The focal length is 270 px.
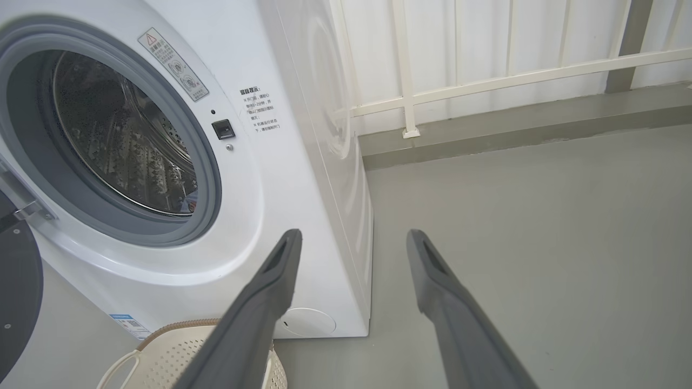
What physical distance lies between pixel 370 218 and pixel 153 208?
48.7 cm

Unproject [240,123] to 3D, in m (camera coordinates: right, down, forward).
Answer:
(-0.112, -0.076, 0.287)

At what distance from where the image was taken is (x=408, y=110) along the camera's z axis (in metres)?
1.017

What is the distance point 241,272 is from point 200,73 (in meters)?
0.294

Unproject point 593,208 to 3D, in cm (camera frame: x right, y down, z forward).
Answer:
(61.3, 3.6, 63.6)

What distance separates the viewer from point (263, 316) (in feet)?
0.222

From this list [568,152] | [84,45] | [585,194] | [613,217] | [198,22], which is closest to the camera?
[198,22]

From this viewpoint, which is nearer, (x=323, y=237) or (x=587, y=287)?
(x=323, y=237)

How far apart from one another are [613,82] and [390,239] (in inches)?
42.84

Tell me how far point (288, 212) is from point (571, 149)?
0.977m

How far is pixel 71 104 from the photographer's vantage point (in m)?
0.434

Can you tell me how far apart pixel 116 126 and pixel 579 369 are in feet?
3.266

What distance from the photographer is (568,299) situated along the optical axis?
479 mm

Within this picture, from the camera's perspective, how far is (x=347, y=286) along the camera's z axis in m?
0.419

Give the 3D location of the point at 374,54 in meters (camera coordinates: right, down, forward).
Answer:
(0.109, -0.500, 0.951)

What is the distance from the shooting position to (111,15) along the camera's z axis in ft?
0.827

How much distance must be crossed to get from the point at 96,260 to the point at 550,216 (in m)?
0.974

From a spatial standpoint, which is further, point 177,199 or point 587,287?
point 177,199

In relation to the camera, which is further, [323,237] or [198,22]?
[323,237]

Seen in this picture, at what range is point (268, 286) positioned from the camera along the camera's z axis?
74 mm

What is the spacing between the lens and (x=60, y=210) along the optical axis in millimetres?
417

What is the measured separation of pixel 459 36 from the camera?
0.906 metres

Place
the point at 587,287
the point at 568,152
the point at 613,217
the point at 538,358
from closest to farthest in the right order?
the point at 538,358 → the point at 587,287 → the point at 613,217 → the point at 568,152
